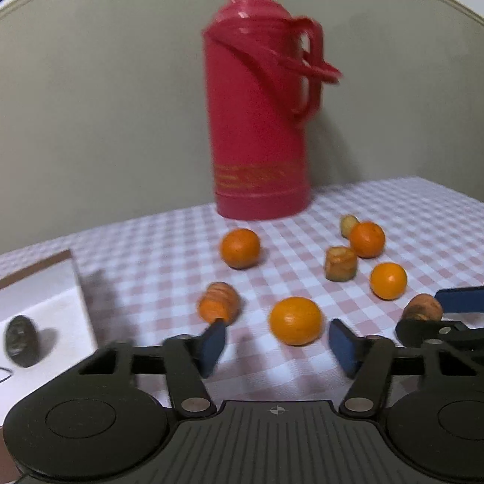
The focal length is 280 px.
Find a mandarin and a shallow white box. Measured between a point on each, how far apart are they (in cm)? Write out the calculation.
Mandarin: pixel (239, 246), depth ≈ 26.0 cm
Shallow white box: pixel (45, 291), depth ≈ 22.0 cm
Offset in the image plane ≈ 22.1 cm
Depth offset = 26.0 − 22.0 = 4.0 cm
Total distance = √(offset in the image plane² + depth offset²) = √(22.1² + 4.0²) = 22.5 cm
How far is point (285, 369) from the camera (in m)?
0.17
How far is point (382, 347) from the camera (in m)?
0.09
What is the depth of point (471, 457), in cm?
3.5
